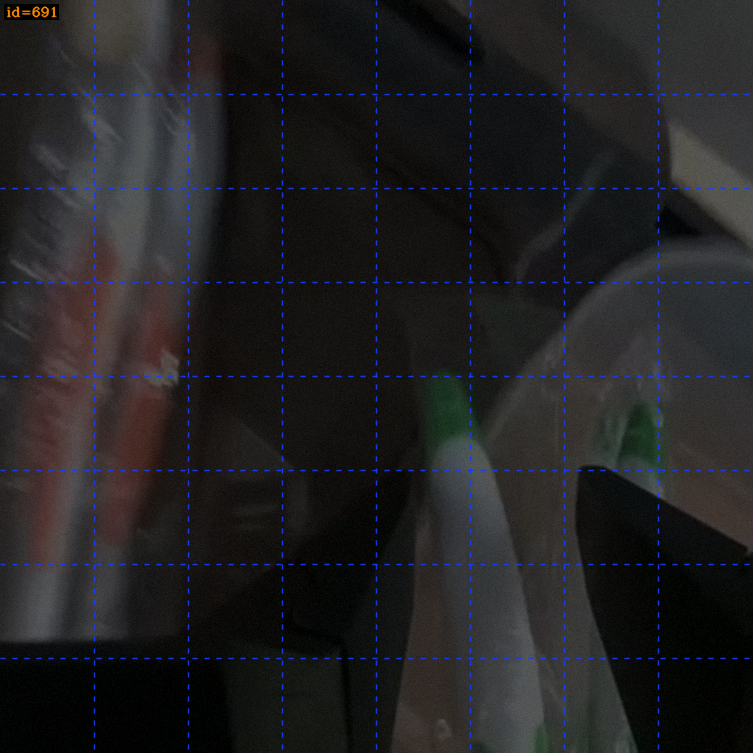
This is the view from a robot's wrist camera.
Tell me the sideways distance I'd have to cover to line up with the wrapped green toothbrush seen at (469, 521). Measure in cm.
0.5 left
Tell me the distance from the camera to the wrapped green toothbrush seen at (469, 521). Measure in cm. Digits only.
10.3
